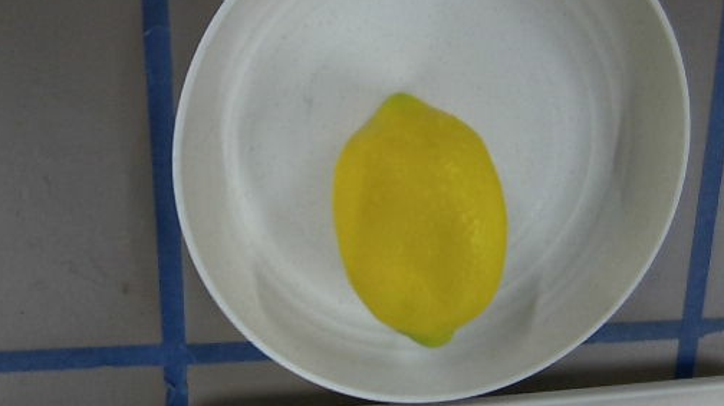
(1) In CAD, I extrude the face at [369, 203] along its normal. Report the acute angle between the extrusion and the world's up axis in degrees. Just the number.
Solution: 57
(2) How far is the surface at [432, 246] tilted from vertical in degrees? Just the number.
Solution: 65
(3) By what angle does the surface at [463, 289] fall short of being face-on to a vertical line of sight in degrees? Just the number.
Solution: 9
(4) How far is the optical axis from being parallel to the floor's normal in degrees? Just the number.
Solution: 19
